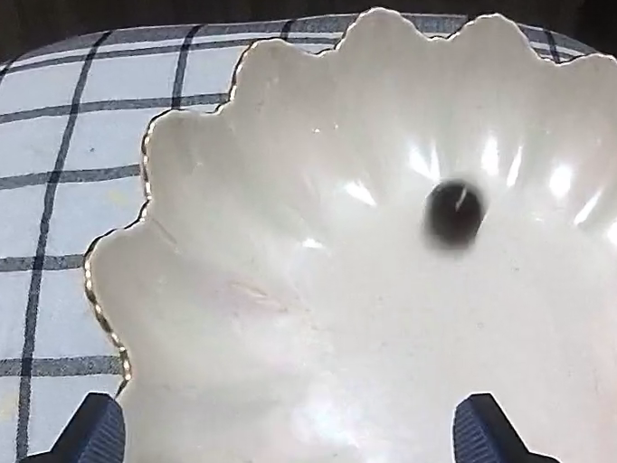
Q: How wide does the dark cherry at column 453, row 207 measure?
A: Approximately 28 mm.
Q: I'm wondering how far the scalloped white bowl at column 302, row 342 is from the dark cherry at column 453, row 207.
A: Just about 96 mm.
